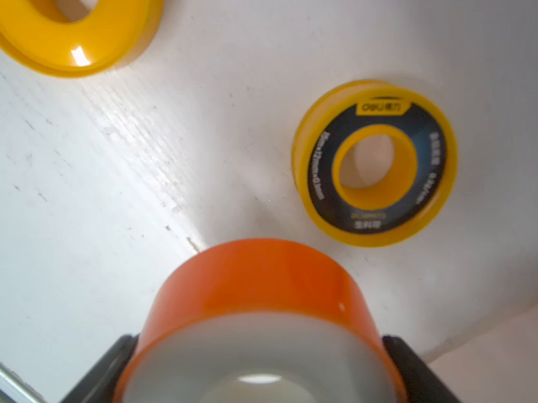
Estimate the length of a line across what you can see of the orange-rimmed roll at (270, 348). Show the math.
Actual size ≈ 5.4 cm
Edges: (136, 348), (383, 348)
Apparent size = 383 − 136 = 247 px
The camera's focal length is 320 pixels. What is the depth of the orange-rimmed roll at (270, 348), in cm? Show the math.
Depth = focal length × actual size ÷ apparent size = 320 × 5.4 ÷ 247 = 7.0 cm
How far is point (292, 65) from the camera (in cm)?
11.8
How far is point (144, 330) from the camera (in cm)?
7.7
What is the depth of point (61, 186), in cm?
13.2
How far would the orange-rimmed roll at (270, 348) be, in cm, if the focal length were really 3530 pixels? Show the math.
Depth = focal length × actual size ÷ apparent size = 3530 × 5.4 ÷ 247 = 77.2 cm
